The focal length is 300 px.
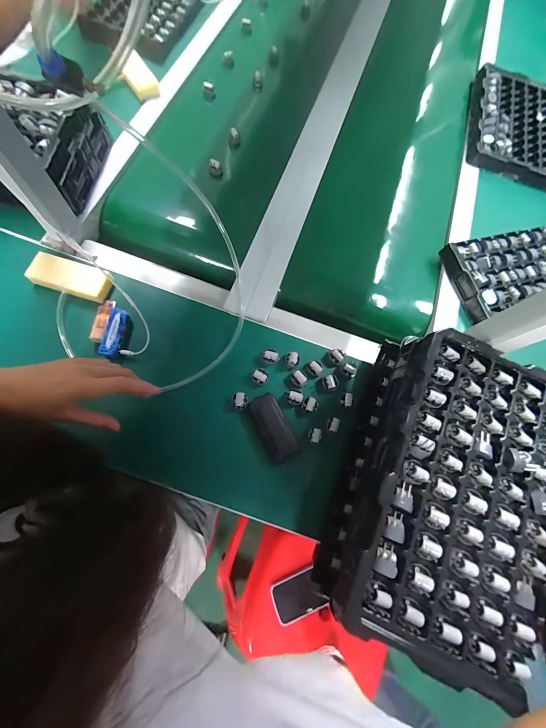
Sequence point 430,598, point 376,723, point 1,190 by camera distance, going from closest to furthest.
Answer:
point 376,723
point 430,598
point 1,190

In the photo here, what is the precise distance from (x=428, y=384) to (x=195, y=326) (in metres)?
0.380

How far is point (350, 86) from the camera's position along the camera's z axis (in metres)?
0.767

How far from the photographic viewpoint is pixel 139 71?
2.048ft

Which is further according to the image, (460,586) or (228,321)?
(228,321)

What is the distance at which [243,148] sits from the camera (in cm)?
119.9

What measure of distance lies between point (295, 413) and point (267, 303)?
0.203m

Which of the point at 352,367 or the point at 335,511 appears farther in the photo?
the point at 352,367

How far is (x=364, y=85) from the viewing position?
80.1 cm

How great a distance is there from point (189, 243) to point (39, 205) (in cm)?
25.6

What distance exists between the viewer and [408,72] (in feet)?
3.297

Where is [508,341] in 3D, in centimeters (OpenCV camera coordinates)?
(30.1, -3.0, 38.3)

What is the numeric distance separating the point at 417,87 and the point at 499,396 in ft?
4.200

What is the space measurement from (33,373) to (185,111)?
2.203ft

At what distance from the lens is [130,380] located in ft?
1.095

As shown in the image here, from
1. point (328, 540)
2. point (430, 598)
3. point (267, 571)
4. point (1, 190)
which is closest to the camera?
point (430, 598)

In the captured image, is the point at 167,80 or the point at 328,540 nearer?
the point at 328,540

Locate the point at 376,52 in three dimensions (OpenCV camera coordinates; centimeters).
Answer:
(29.1, -88.3, 82.3)

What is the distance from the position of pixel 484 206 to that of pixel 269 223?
0.571m

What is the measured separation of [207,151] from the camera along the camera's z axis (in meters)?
0.678

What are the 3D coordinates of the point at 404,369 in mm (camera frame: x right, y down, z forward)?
(182, 7, 417)

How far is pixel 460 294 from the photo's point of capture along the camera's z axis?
1.962 ft

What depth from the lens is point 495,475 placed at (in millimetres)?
359
